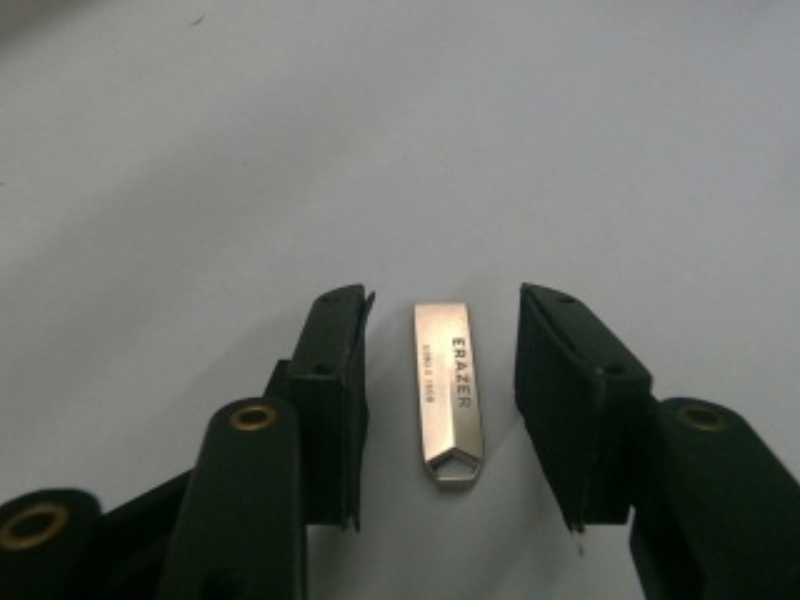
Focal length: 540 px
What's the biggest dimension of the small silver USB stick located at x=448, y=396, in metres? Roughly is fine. About 0.04 metres, I think.
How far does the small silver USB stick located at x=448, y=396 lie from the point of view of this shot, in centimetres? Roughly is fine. Maybe 11 centimetres.
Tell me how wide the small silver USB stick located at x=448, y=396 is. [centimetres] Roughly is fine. Probably around 1 centimetre.
